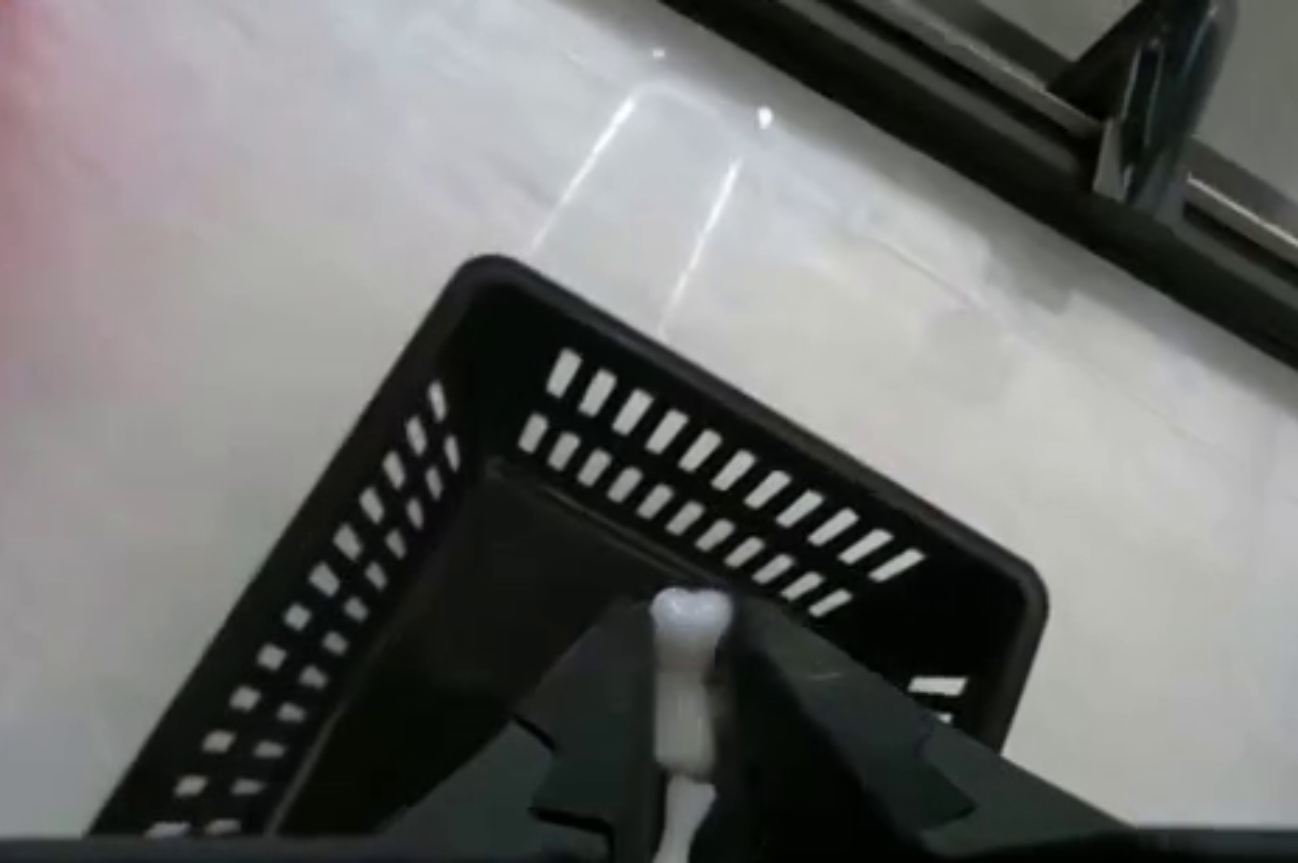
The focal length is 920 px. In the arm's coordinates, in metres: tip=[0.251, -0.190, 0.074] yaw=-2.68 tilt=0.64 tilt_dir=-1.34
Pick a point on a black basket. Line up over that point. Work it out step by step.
Black basket: at (576, 561)
Spot straight below the gripper: (609, 693)
Gap right in the image: about -0.008 m
Gap up in the image: about 0.026 m
Image right, in the arm's axes = (cos(yaw), sin(yaw)) = (cos(-2.68), sin(-2.68)) = (-0.895, -0.445)
Image up, in the arm's axes = (-sin(yaw), cos(yaw)) = (0.445, -0.895)
Move = gap right * image right + gap up * image up = -0.008 * (-0.895, -0.445) + 0.026 * (0.445, -0.895) = (0.019, -0.020) m
Goal = tip + move = (0.251, -0.190) + (0.019, -0.020) = (0.270, -0.210) m
Distance to move = sqrt(0.019^2 + (-0.020)^2) = 0.028 m
Lined up already (within 0.02 m)? 0.028 >= 0.02, so no
